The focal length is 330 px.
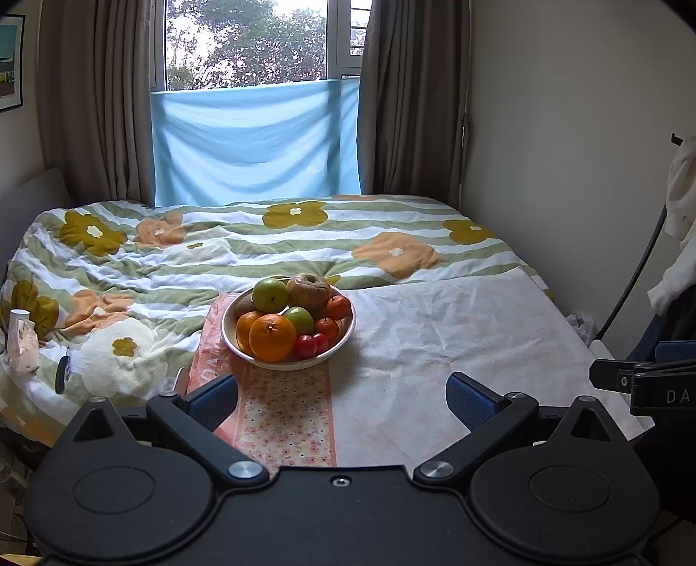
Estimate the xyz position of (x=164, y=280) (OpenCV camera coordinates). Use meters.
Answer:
(-0.584, -0.073, 0.952)

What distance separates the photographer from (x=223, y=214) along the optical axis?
1.260 metres

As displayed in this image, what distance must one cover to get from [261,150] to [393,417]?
1.575m

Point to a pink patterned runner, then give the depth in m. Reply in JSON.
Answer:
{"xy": [285, 405], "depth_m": 0.385}

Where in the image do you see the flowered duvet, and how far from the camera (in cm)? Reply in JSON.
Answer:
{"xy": [261, 244], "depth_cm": 110.8}

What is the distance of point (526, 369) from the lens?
432 mm

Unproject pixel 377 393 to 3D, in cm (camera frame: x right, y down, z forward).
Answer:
(4.6, 11.7, 40.5)

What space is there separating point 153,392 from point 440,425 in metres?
0.599

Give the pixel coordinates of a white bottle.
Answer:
[20,344]

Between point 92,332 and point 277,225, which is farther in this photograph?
point 277,225

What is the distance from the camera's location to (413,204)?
146.1 cm

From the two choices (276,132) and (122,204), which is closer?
(122,204)

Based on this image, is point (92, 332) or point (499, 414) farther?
point (92, 332)

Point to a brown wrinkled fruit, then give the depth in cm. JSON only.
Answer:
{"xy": [309, 288], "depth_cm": 47.7}

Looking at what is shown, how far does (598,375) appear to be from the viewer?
0.155 m

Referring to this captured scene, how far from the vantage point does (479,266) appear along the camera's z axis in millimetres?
998

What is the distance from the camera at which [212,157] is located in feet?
4.925

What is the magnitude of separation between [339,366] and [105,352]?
2.004ft

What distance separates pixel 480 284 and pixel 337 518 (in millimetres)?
635

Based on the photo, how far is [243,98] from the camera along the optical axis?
1361 millimetres

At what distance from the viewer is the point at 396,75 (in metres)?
1.287

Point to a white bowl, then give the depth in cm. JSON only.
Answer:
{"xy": [344, 338], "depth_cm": 43.8}
